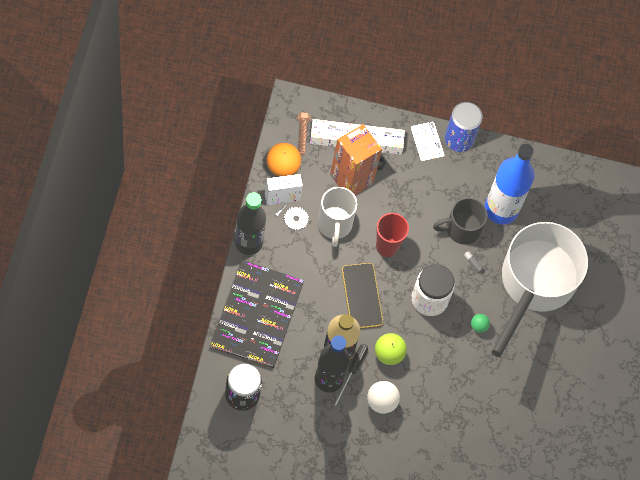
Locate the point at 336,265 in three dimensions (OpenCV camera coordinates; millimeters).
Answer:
(35, 54, 4124)

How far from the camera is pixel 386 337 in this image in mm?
4012

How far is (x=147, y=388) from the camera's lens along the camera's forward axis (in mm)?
4747

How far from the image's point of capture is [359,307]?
4083mm

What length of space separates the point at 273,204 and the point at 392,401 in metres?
0.52

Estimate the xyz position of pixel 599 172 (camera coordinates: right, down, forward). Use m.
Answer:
(0.614, -0.148, 4.255)

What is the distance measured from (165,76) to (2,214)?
56.8 cm

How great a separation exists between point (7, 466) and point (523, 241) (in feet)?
3.99

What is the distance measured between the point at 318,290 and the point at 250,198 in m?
0.30

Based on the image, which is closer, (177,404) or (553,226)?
(553,226)

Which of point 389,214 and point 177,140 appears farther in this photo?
point 177,140

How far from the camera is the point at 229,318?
404.4 centimetres

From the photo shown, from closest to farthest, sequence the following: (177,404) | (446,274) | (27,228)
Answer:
1. (27,228)
2. (446,274)
3. (177,404)

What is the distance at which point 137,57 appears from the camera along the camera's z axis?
5084 millimetres

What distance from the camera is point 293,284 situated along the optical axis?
4084mm

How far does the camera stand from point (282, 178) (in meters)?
4.10

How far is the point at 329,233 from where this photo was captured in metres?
4.12

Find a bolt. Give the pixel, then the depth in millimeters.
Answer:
[303,131], 4215 millimeters
